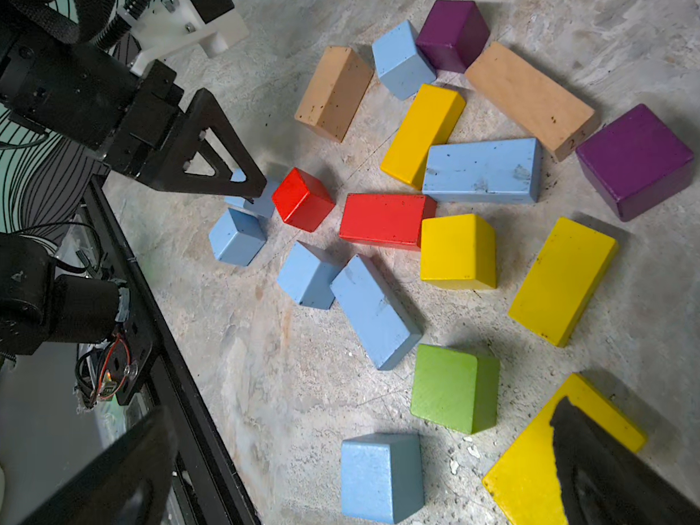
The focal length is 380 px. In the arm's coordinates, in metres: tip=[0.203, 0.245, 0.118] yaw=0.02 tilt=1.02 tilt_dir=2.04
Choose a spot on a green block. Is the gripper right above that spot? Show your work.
Green block: at (453, 387)
Going straight down, the gripper lands at: (477, 414)
Gap right in the picture ≈ -0.009 m
Gap up in the picture ≈ 0.009 m
Picture right, in the arm's axes = (cos(yaw), sin(yaw)) = (cos(0.02), sin(0.02)) = (1.000, 0.020)
Picture up, in the arm's axes = (-sin(yaw), cos(yaw)) = (-0.020, 1.000)
Move = gap right × picture right + gap up × picture up = -0.009 × (1.000, 0.020) + 0.009 × (-0.020, 1.000) = (-0.009, 0.009) m
Target = tip + move = (0.203, 0.245) + (-0.009, 0.009) = (0.194, 0.254) m
Distance to move = √((-0.009)² + 0.009²) = 0.013 m
Lined up (within 0.02 m)? 0.013 < 0.02, so yes
